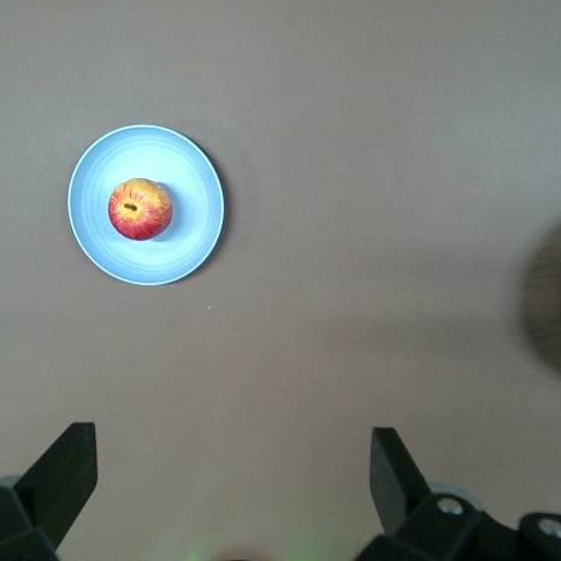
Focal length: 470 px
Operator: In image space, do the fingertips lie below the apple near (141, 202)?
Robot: yes
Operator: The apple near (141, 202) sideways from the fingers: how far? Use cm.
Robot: left 13.2
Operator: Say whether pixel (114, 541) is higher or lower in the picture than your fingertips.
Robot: lower
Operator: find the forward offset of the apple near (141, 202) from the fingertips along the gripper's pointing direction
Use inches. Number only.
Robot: 15.3
